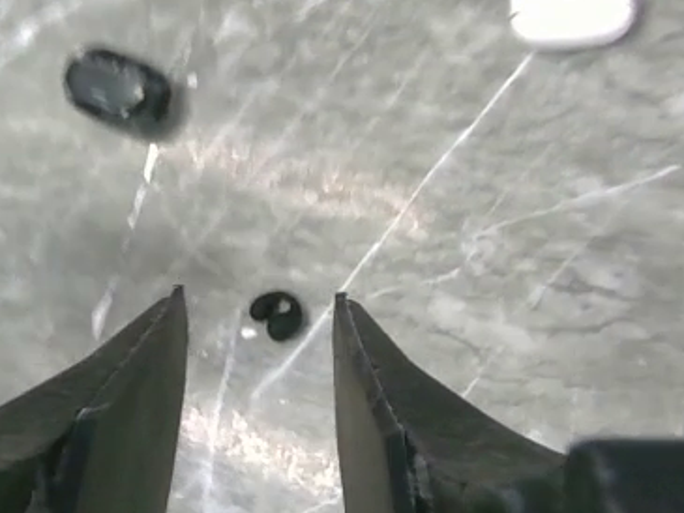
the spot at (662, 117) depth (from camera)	34 cm
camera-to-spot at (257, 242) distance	38 cm
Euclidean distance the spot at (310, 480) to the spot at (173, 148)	19 cm
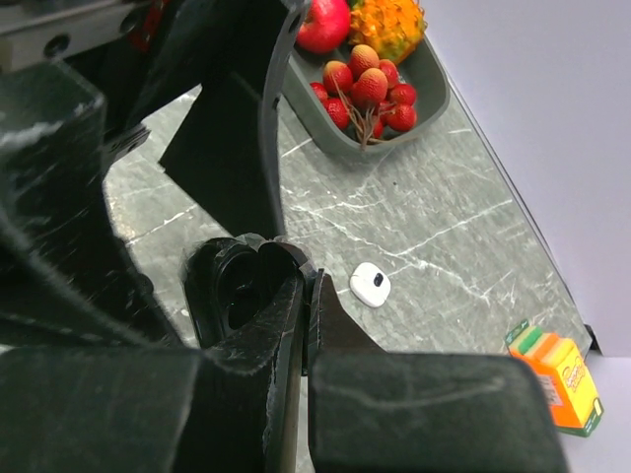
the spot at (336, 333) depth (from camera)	9 cm
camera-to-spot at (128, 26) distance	9 cm
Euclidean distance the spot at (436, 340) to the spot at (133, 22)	53 cm
